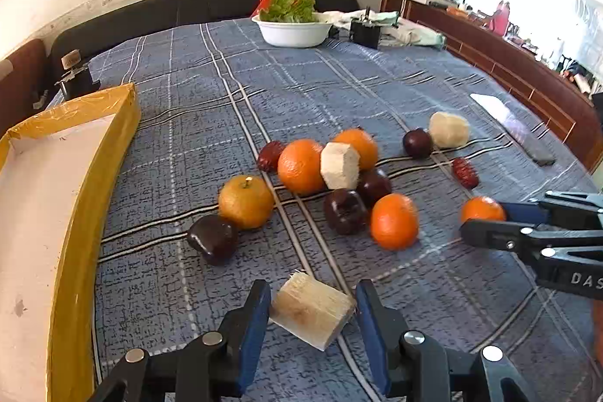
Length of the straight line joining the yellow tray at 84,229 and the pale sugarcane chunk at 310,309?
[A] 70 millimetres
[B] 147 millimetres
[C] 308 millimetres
B
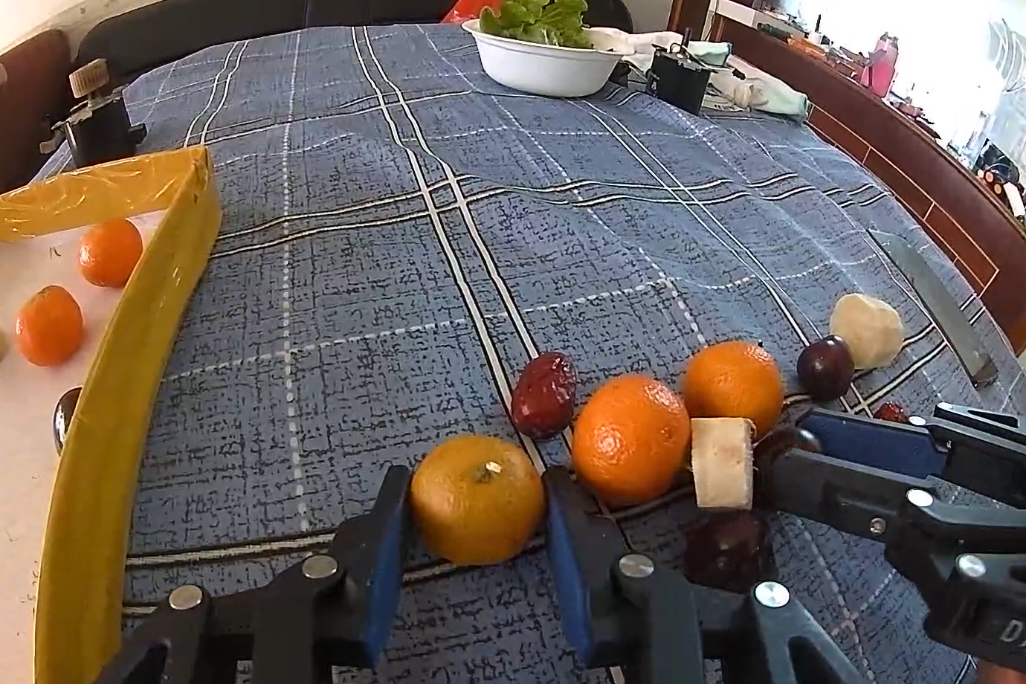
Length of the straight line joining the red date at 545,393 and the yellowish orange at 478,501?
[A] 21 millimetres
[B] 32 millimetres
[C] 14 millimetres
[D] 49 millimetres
D
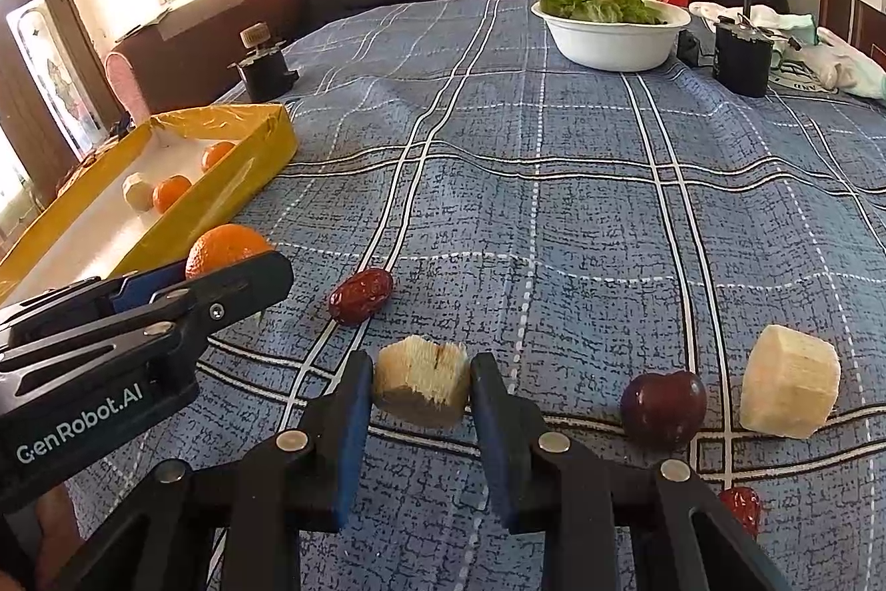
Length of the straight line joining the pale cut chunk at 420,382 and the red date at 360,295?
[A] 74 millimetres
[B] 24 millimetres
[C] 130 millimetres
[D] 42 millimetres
A
